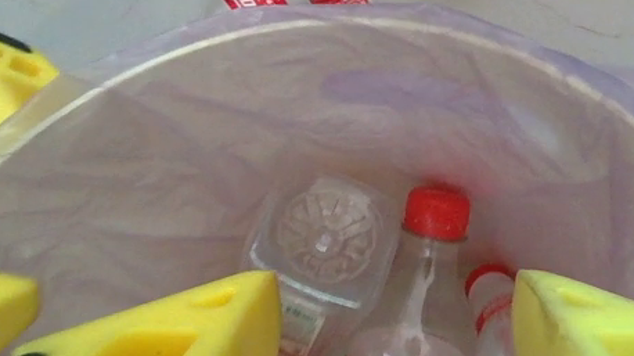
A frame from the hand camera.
Operator: Along the tool's pointing axis, how far past the tip is the red-capped bottle @ column 420, row 326? Reply in plain English.
Robot: The along-axis distance from the fingertips to the red-capped bottle @ column 420, row 326 works out to 10.8 cm.
Operator: Does aligning the hand with the red-capped bottle @ column 420, row 326 involve moving right?
Robot: Yes
Operator: Gripper-frame vertical error to the red-capped bottle @ column 420, row 326? Reply in plain English.
Robot: The tool-frame vertical offset from the gripper line to the red-capped bottle @ column 420, row 326 comes out to 13.0 cm down.
